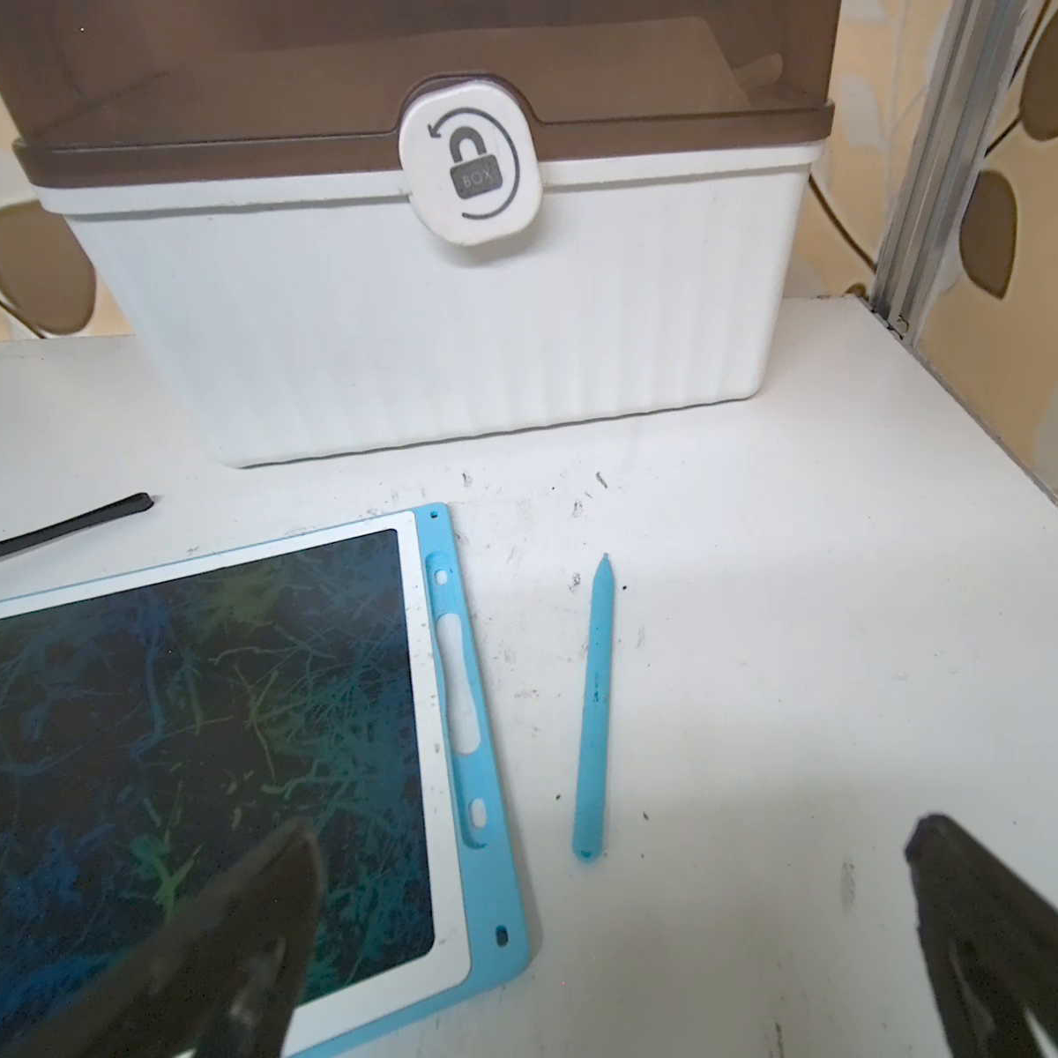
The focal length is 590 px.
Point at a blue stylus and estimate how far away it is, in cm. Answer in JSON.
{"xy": [592, 755], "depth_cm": 19.8}
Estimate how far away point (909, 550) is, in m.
0.268
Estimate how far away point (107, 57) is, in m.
0.198
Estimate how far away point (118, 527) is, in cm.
28.4
